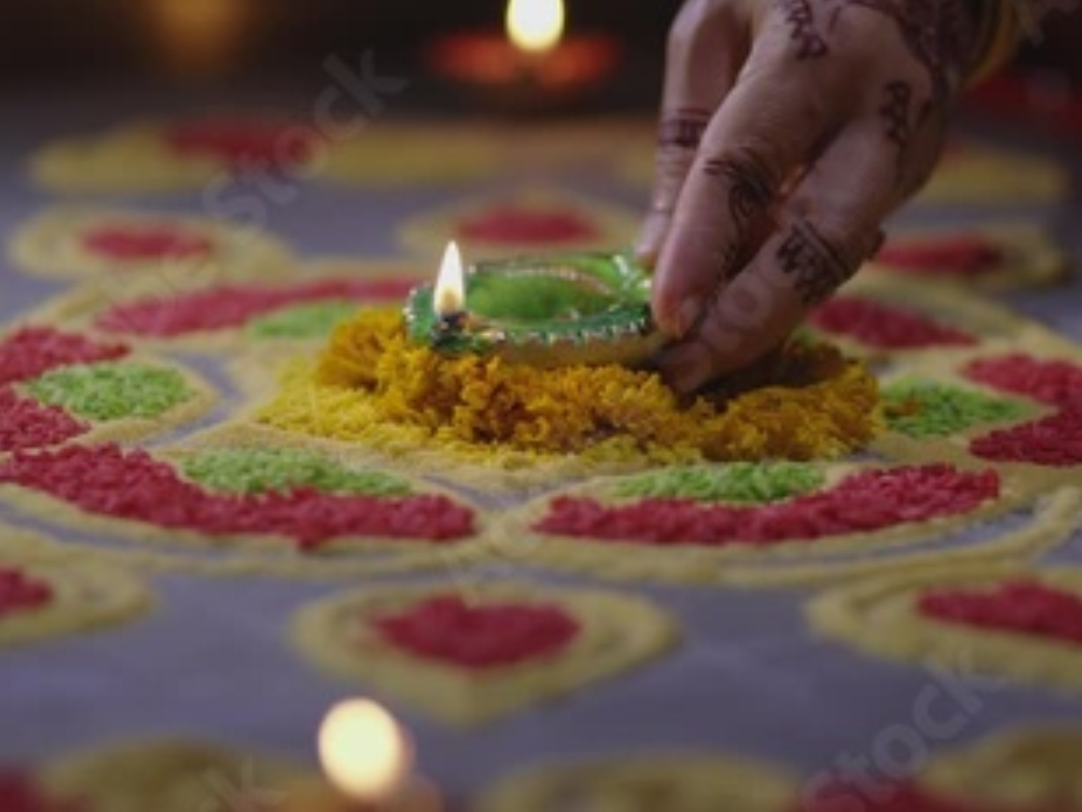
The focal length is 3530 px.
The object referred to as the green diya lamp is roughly 7 centimeters long.
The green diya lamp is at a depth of 98 centimeters.
